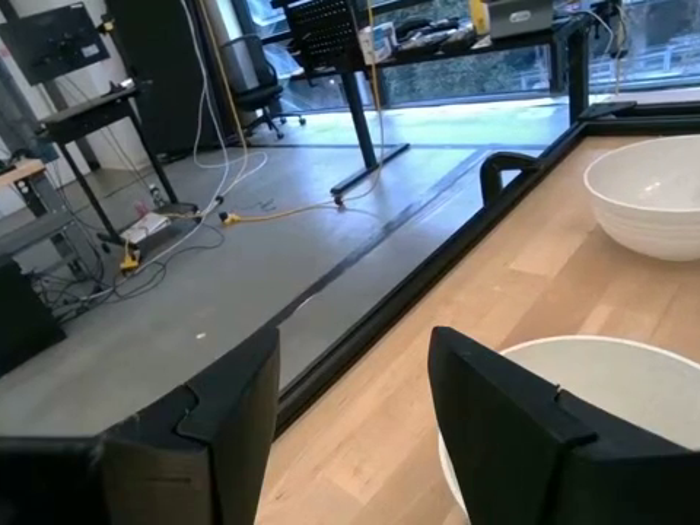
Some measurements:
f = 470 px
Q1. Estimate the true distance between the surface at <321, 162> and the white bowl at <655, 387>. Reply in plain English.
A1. It's about 3.72 m.

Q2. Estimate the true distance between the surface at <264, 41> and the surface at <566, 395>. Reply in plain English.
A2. It's about 4.48 m.

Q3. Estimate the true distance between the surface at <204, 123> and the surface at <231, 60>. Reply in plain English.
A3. It's about 0.59 m.

